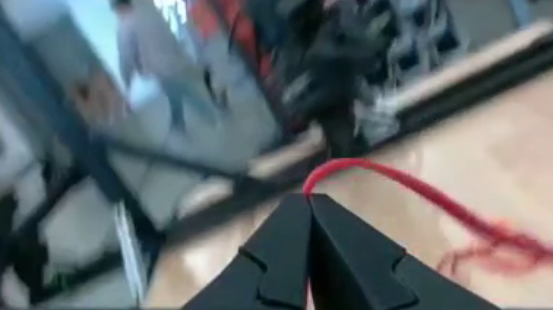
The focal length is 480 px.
> Find the depth of the spot at (211, 13).
Along the camera's viewing axis, the spot at (211, 13) is 2488mm out.
> farther from camera: the spot at (211, 186) than the spot at (280, 275)? (yes/no)
Yes.
> What's the depth to the spot at (223, 217)?
Along the camera's viewing axis, the spot at (223, 217) is 767mm out.
